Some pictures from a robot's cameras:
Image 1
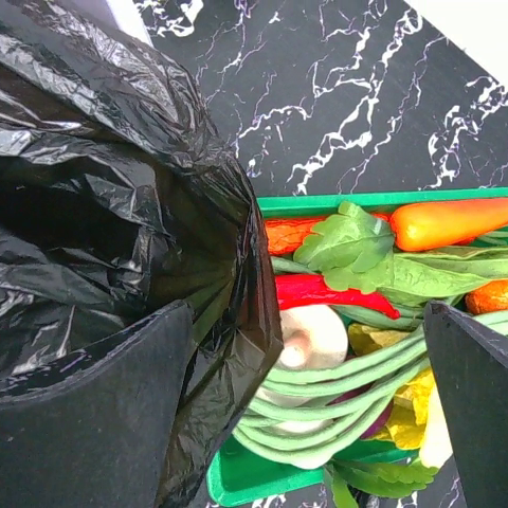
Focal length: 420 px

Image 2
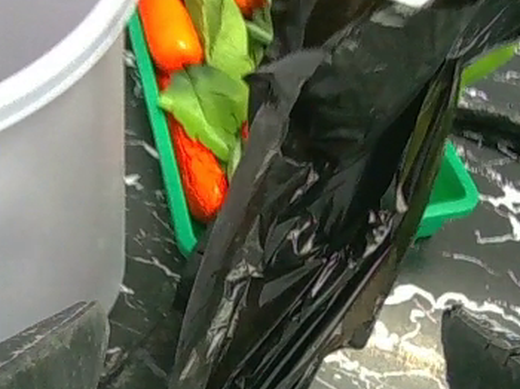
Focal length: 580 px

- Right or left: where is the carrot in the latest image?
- Left
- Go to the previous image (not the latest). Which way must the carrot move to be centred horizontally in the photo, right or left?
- Left
